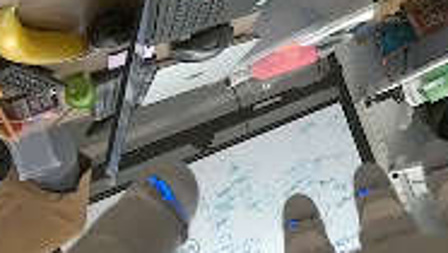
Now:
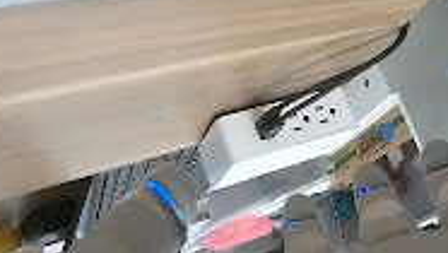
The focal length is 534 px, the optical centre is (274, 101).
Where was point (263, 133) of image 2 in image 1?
out of view
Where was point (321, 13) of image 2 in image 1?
out of view
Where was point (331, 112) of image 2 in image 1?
out of view
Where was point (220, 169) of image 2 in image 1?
out of view
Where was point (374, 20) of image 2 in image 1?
out of view
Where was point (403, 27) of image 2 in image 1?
out of view
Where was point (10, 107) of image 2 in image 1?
out of view
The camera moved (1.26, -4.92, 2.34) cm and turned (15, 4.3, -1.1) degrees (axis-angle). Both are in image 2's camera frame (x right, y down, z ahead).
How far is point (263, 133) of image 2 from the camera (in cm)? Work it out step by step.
In image 1: out of view, so can't triangulate
Depth ≈ 46.8 cm
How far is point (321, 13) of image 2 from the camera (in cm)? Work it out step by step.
In image 1: out of view, so can't triangulate
Depth ≈ 37.5 cm
